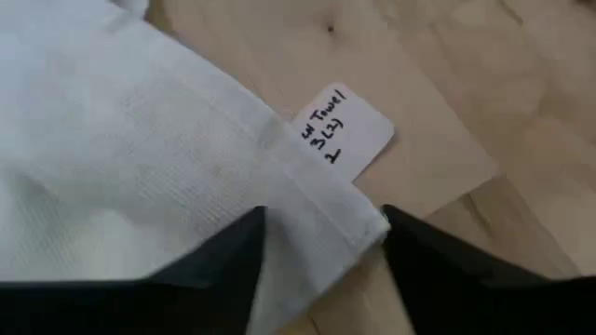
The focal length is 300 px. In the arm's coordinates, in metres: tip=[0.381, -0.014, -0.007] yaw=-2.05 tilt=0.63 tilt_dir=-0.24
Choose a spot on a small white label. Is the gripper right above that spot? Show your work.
Small white label: at (344, 135)
Going straight down, the gripper lands at: (327, 219)
Error right in the picture ≈ 0.007 m
Error up in the picture ≈ 0.033 m
Picture right, in the arm's axes = (cos(yaw), sin(yaw)) = (cos(-2.05), sin(-2.05)) = (-0.461, -0.887)
Picture up, in the arm's axes = (-sin(yaw), cos(yaw)) = (0.887, -0.461)
Move = error right × picture right + error up × picture up = 0.007 × (-0.461, -0.887) + 0.033 × (0.887, -0.461) = (0.026, -0.021) m
Target = tip + move = (0.381, -0.014) + (0.026, -0.021) = (0.407, -0.035) m
Distance to move = √(0.026² + (-0.021)²) = 0.033 m
Lined up (within 0.02 m)? 0.033 ≥ 0.02, so no
